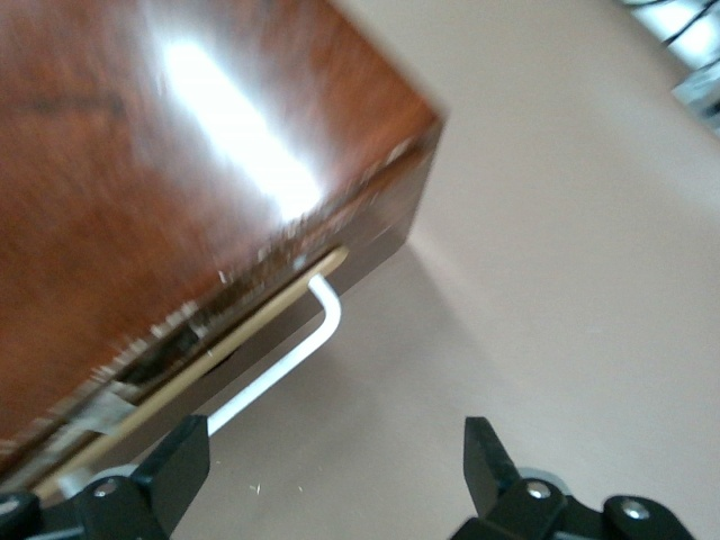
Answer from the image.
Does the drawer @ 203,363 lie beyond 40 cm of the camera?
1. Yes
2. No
2.
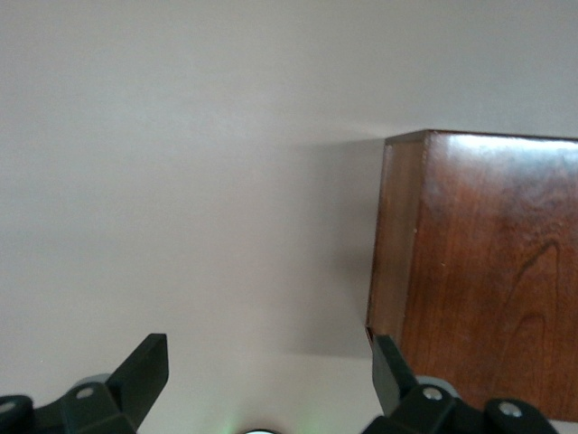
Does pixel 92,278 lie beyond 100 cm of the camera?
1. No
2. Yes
1.
